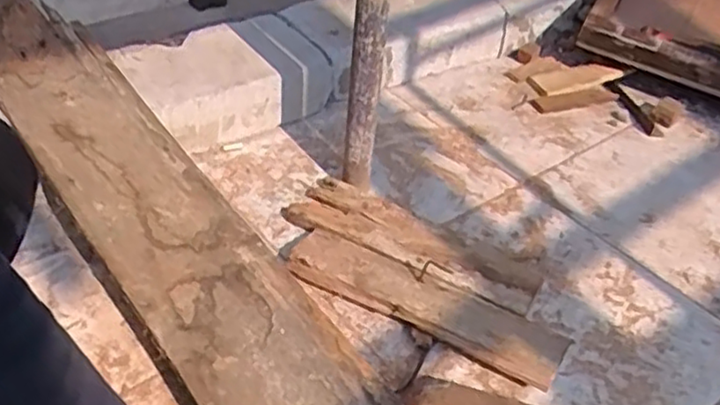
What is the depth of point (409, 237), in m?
0.91
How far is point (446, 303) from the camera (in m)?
0.82
